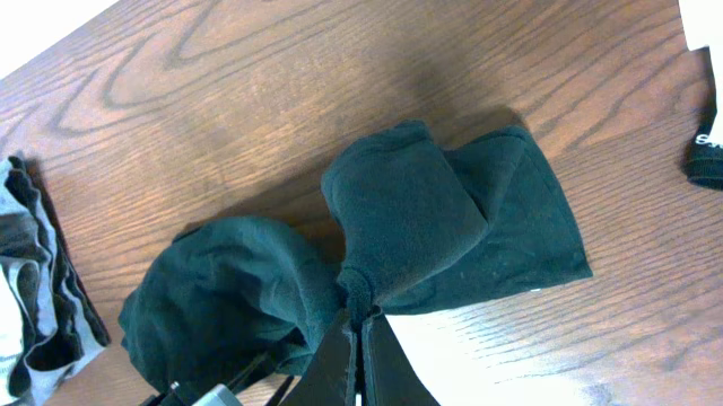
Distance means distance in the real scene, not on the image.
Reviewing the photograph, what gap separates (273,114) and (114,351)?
341 mm

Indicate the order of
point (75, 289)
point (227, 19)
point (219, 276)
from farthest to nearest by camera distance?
1. point (75, 289)
2. point (227, 19)
3. point (219, 276)

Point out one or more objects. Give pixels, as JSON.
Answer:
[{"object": "black garment", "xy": [429, 214]}]

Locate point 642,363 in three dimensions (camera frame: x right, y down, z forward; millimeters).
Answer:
(218, 125, 279)

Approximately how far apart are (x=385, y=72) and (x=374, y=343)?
302 mm

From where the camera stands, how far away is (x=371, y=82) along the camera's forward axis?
341mm

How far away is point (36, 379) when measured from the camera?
40.0cm

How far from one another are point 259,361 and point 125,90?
34.4cm

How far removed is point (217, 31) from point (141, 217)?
22.6 cm

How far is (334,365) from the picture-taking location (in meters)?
0.07

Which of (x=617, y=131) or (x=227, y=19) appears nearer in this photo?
(x=617, y=131)

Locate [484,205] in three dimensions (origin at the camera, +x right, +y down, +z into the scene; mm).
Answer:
(93, 4, 271)

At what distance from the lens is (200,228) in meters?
0.39

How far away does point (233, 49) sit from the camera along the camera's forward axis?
385 millimetres

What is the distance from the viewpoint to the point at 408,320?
0.33 meters

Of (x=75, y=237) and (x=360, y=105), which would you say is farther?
(x=75, y=237)

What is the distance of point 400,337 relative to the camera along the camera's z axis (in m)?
0.33

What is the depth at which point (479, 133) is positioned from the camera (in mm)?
314
